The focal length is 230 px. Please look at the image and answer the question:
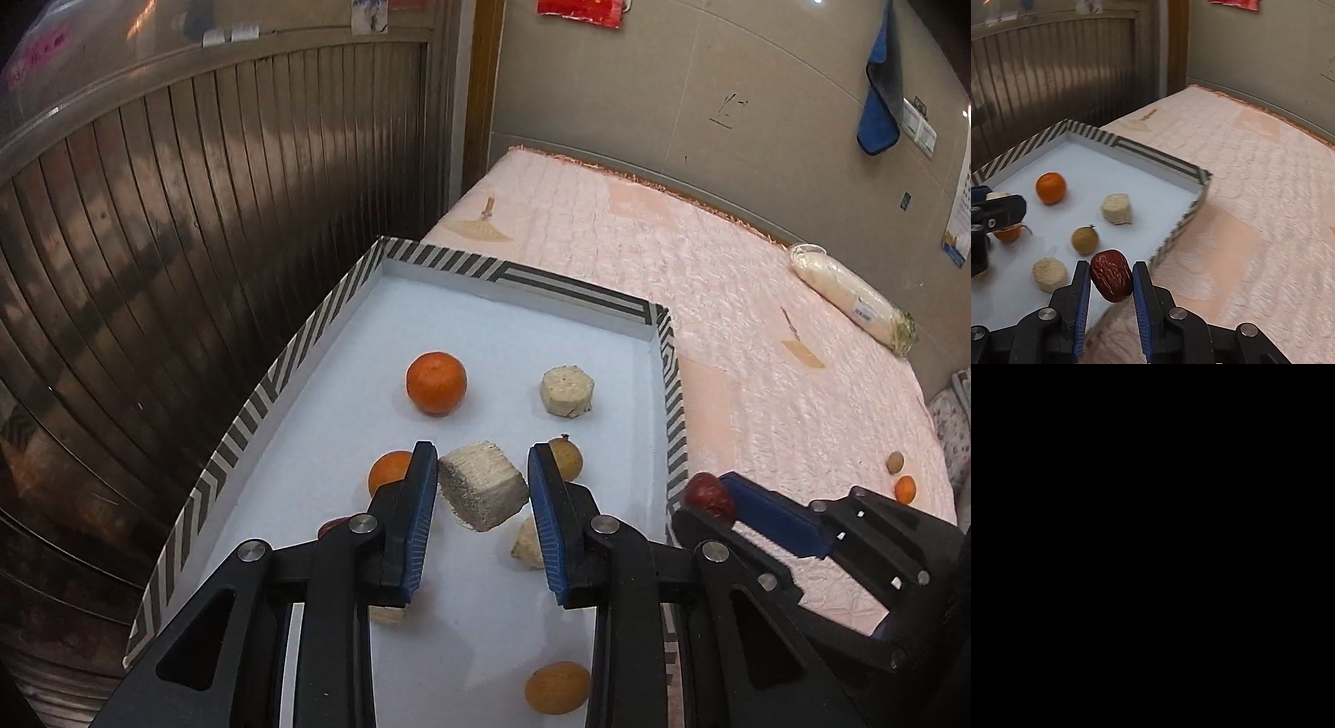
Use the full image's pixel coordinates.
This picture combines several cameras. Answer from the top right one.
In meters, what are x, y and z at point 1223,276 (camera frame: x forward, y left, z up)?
(0.190, -0.066, -0.080)

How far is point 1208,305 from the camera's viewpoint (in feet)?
0.548

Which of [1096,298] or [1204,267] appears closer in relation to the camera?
[1096,298]

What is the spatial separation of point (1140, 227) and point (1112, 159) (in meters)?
0.116

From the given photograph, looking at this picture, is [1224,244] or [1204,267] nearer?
[1204,267]

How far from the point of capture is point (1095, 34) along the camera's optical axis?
1.455 ft

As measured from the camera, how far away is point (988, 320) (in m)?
0.126

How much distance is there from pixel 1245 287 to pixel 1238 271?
1.8 centimetres

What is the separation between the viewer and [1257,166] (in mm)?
333

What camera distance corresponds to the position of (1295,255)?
0.213 meters

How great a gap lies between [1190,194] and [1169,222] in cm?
5.0

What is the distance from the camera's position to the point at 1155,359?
0.194ft

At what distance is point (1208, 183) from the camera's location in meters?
0.233

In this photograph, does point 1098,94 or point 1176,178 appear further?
point 1098,94

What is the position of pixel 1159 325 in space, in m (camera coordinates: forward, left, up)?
(0.070, -0.004, -0.049)

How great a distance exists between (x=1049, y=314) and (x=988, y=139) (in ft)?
1.278

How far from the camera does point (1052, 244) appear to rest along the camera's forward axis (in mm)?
195
